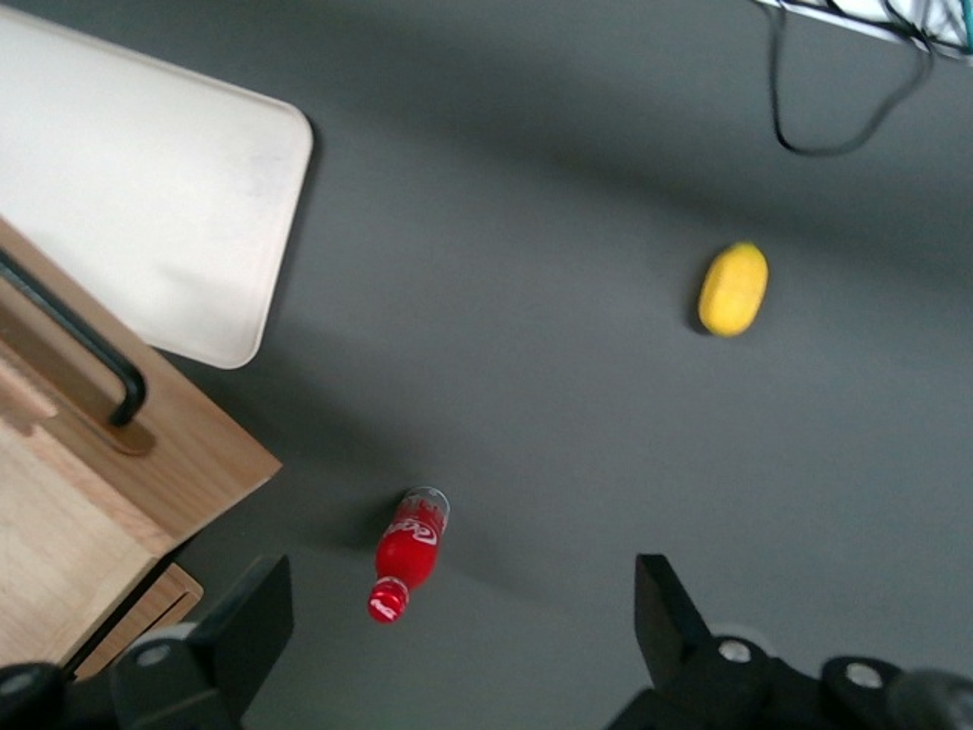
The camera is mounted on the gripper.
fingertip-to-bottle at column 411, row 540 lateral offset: Left: 6.3 centimeters
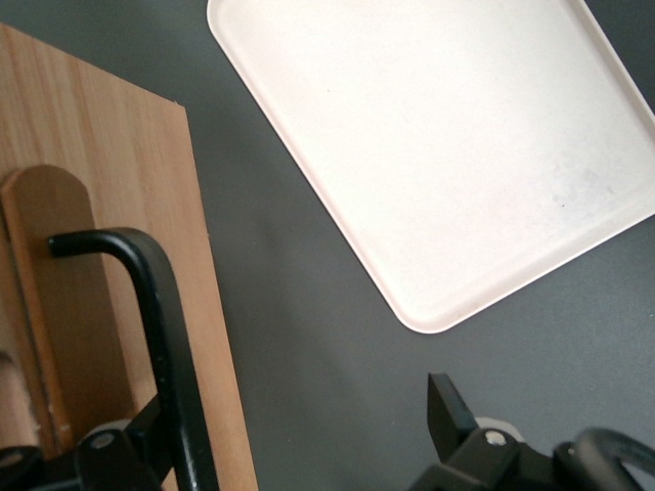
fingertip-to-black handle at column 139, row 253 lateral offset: Left: 4.6 centimeters
